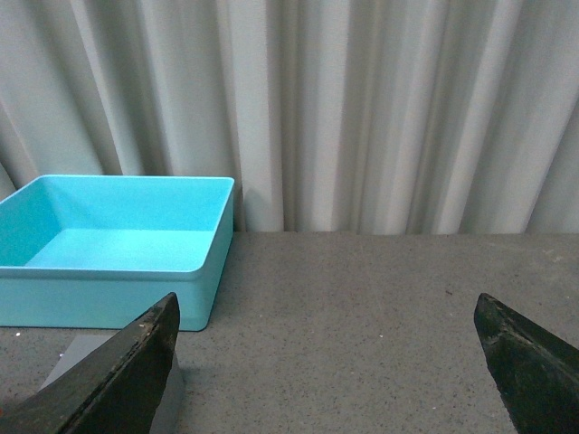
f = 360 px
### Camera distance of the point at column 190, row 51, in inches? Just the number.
19.8

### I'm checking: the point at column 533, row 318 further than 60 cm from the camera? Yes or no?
No

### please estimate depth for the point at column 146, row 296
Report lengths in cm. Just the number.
39.6

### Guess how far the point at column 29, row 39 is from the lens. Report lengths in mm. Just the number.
474

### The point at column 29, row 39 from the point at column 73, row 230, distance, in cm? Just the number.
30.2

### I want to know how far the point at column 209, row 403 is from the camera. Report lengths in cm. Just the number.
35.7

